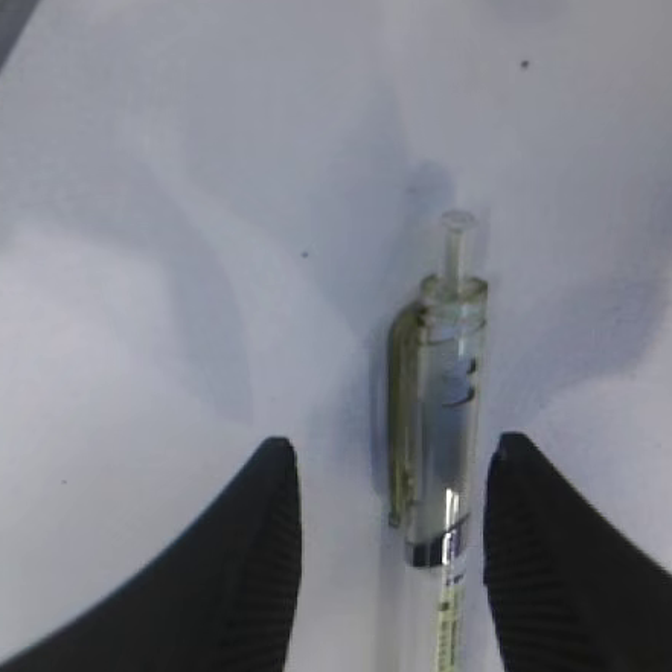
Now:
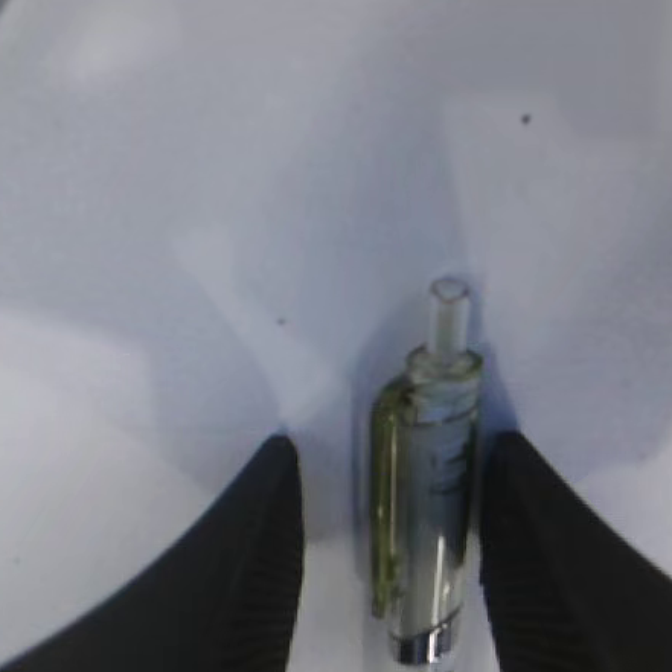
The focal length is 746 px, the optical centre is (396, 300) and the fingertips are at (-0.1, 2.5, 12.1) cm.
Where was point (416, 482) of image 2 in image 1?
[429, 396]
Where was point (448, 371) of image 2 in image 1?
[457, 293]
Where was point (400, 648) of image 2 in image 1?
[414, 552]
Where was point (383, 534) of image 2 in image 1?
[398, 451]
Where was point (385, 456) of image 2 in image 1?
[400, 375]
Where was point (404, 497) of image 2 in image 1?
[418, 412]
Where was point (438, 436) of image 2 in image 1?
[448, 353]
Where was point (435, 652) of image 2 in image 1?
[447, 555]
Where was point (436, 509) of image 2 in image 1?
[447, 421]
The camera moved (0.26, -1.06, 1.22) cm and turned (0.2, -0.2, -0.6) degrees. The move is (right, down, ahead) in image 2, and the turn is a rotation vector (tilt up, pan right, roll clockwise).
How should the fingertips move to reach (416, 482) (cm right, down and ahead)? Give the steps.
In image 1: (429, 396)
Lens distortion: small
With the camera's turn undone = (429, 396) rotated by (-0.2, 0.2, 0.6) degrees = (431, 399)
Parallax in y = 399 - 482 = -83 px
Pixels from centre = 399 - 300 = 99 px
Depth = (focal length * move down - pixels from centre * move ahead) / parallax = (746 * (-1.06) - 99 * 1.22) / (-83) = (-790.76 - 120.78) / (-83) = -911.54 / (-83) = 11.0 cm
Right of the camera = (x - centre x) * depth / focal length = (416 - 396) * 11.0 / 746 = 0.3 cm
Down from the camera = (y - centre y) * depth / focal length = (482 - 300) * 11.0 / 746 = 2.7 cm
Offset = (right, down, depth) - fingertips = (0.3, 2.7, 11.0) - (-0.1, 2.5, 12.1) = (0.4, 0.2, -1.1) cm
Between the fingers? yes
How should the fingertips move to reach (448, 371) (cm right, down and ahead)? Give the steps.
In image 1: (457, 293)
Lens distortion: small
With the camera's turn undone = (457, 293) rotated by (-0.2, 0.2, 0.6) degrees = (460, 296)
Parallax in y = 296 - 371 = -75 px
Pixels from centre = 296 - 300 = -4 px
Depth = (focal length * move down - pixels from centre * move ahead) / parallax = (746 * (-1.06) - (-4) * 1.22) / (-75) = (-790.76 - (-4.88)) / (-75) = -785.88 / (-75) = 10.5 cm
Right of the camera = (x - centre x) * depth / focal length = (448 - 396) * 10.5 / 746 = 0.7 cm
Down from the camera = (y - centre y) * depth / focal length = (371 - 300) * 10.5 / 746 = 1.0 cm
Offset = (right, down, depth) - fingertips = (0.7, 1.0, 10.5) - (-0.1, 2.5, 12.1) = (0.8, -1.5, -1.6) cm
Between the fingers? no
